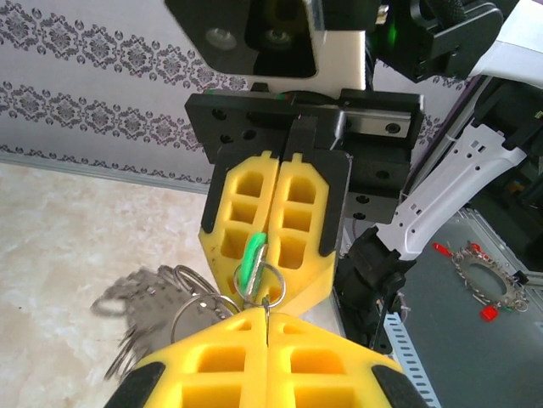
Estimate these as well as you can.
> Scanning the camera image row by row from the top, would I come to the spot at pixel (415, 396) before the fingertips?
no
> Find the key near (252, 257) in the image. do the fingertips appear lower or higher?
lower
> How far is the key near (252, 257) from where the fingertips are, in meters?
0.026
